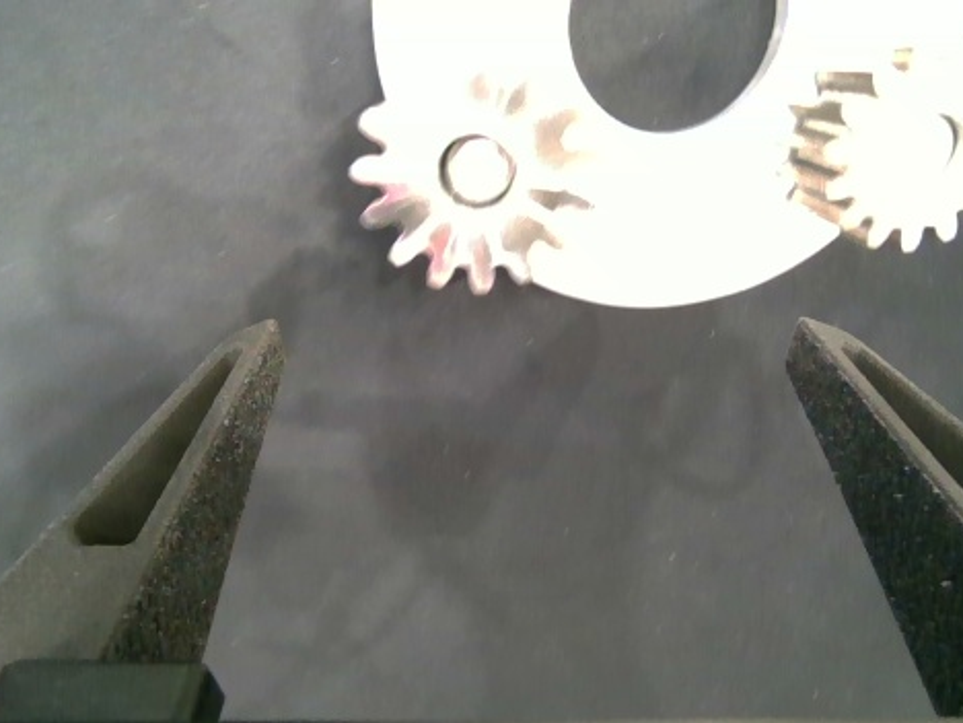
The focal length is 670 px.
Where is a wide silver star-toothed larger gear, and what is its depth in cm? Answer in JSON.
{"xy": [910, 130], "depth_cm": 13.3}
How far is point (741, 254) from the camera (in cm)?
17.3
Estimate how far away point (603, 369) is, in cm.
19.6
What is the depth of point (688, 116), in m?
0.164
